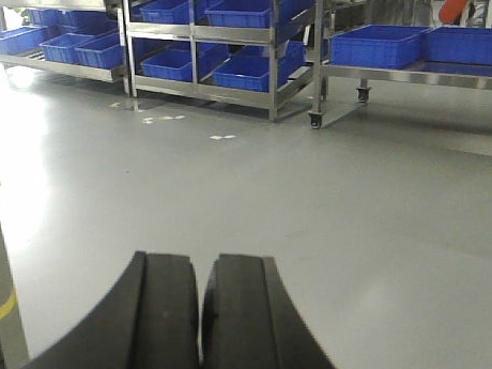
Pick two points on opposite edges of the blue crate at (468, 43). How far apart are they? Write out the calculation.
Physical size ≈ 18.6 cm
Edge pixels: (468, 63), (469, 27)
Size in pixels = √((469 - 468)² + (63 - 27)²) = 36 px
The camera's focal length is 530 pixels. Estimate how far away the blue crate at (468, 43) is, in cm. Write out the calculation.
Depth = focal length · physical size / size in pixels = 530 · 18.6 / 36 = 273.8 cm
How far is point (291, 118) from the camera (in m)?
3.301
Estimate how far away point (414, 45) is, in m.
2.922
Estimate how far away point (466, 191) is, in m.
2.208
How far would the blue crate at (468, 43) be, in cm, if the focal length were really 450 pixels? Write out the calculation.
Depth = focal length · physical size / size in pixels = 450 · 18.6 / 36 = 232.5 cm
